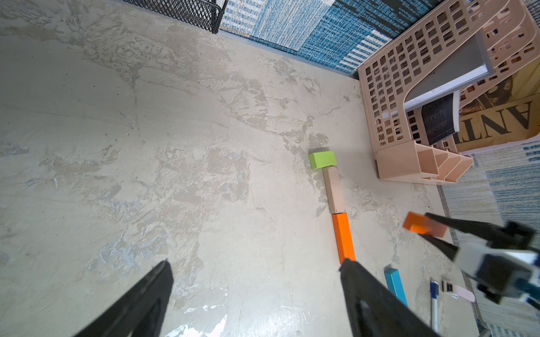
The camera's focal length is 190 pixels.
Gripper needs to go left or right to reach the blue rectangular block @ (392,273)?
Right.
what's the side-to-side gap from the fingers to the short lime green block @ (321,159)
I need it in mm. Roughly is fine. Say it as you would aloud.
One hundred seventeen millimetres right.
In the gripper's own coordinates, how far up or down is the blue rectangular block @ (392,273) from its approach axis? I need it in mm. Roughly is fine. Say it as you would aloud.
Two hundred ninety millimetres down.
